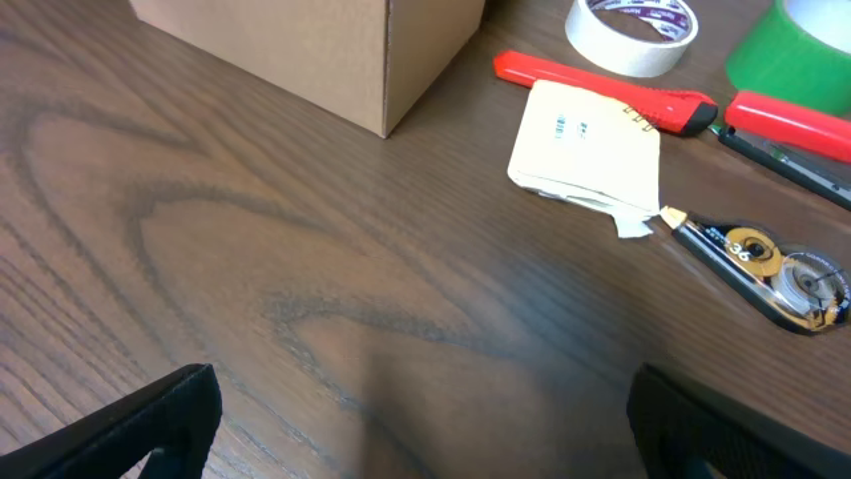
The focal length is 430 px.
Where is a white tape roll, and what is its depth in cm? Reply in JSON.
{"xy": [633, 57], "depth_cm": 29.6}
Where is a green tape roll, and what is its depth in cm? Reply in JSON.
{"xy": [785, 65], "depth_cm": 27.9}
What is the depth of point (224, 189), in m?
0.23
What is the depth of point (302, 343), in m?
0.19
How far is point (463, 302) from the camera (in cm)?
20.6
